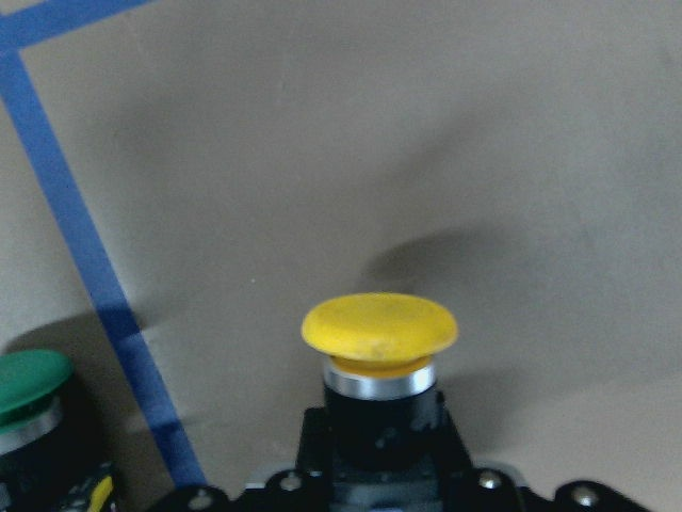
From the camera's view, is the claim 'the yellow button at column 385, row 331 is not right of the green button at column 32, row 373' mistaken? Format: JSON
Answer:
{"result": "yes"}
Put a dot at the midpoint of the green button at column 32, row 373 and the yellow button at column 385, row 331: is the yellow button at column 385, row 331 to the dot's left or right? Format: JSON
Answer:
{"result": "right"}
